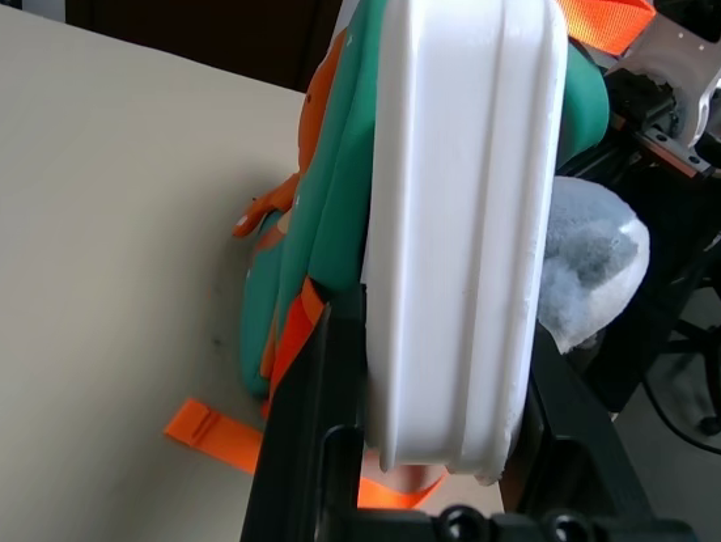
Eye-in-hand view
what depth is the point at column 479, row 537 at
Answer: 0.060 m
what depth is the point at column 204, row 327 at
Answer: 0.367 m
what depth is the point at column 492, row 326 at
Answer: 0.084 m
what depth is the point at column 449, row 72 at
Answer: 0.075 m
